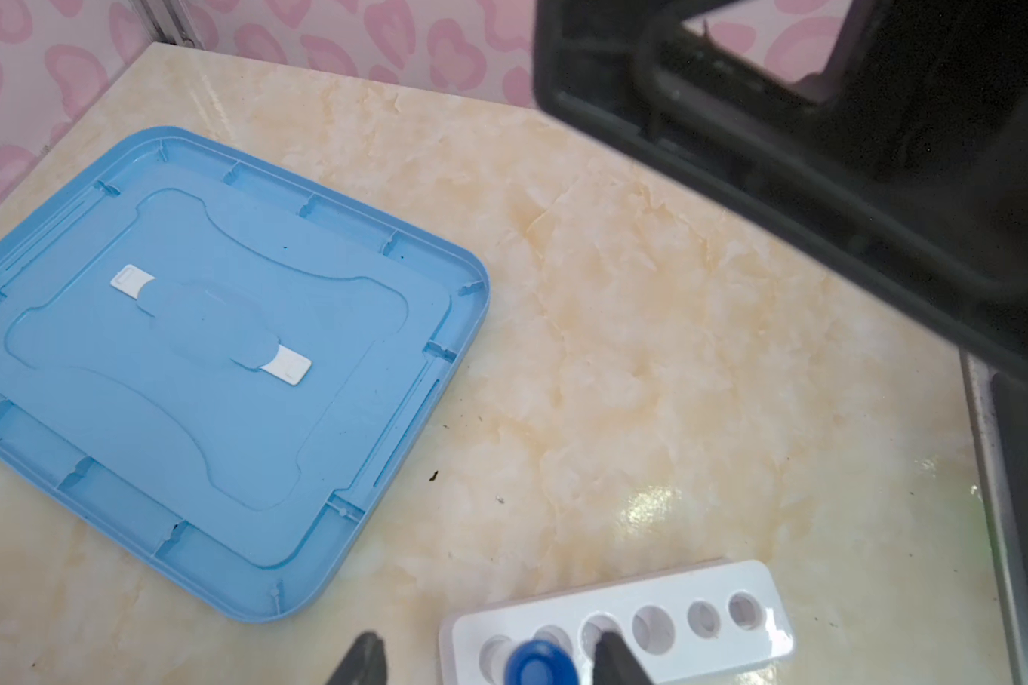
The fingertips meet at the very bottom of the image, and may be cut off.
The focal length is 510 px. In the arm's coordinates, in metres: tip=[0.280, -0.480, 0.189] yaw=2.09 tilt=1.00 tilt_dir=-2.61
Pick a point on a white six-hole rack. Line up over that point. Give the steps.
White six-hole rack: at (680, 667)
Where the gripper would land: (489, 677)
Error right in the image ≈ 0.079 m
Error up in the image ≈ 0.002 m
Image right, in the arm's axes = (cos(yaw), sin(yaw)) = (cos(2.09), sin(2.09)) = (-0.496, 0.868)
Image up, in the arm's axes = (-sin(yaw), cos(yaw)) = (-0.868, -0.496)
Move = error right × image right + error up × image up = 0.079 × (-0.496, 0.868) + 0.002 × (-0.868, -0.496) = (-0.041, 0.068) m
Goal = tip + move = (0.280, -0.480) + (-0.041, 0.068) = (0.239, -0.412) m
Distance to move = √((-0.041)² + 0.068²) = 0.079 m
Lined up before the move (within 0.02 m)? 0.079 ≥ 0.02, so no
